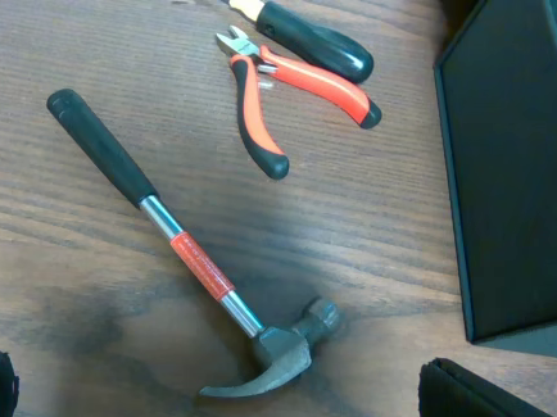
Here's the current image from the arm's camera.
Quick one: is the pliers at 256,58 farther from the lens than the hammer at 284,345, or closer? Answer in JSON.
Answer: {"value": "farther"}
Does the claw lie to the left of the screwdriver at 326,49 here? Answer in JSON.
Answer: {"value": true}
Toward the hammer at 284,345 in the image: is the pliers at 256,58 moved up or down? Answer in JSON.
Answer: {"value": "down"}
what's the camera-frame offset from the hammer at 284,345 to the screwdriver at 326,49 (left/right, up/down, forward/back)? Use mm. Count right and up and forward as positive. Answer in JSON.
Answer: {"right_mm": 37, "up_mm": 152, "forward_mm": 77}
